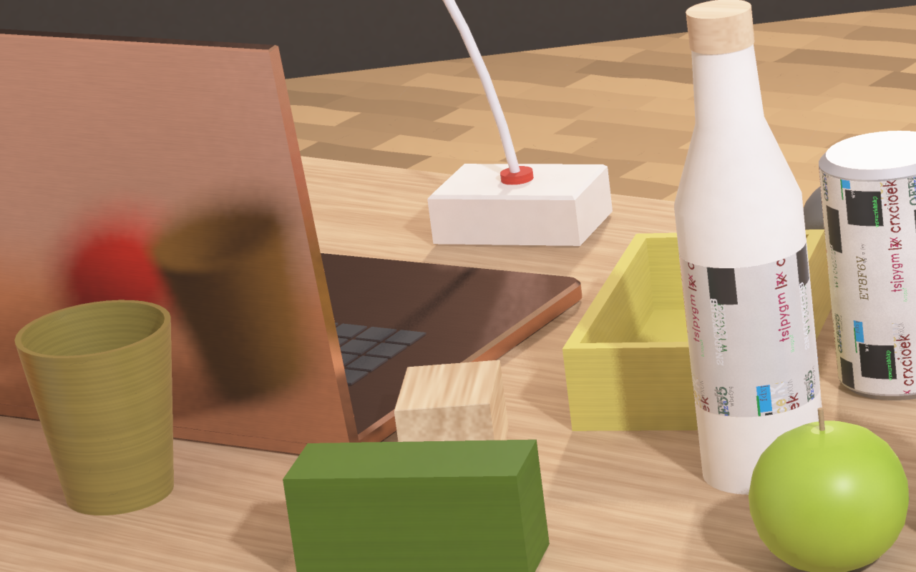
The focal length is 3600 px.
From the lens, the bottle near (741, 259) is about 167 cm away.
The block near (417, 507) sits 164 cm from the camera.
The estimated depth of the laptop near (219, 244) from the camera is 178 cm.
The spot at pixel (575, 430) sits 181 cm from the camera.
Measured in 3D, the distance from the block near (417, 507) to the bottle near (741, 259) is 19 cm.
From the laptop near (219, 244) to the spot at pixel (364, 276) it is 25 cm.
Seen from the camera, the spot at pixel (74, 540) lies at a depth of 175 cm.
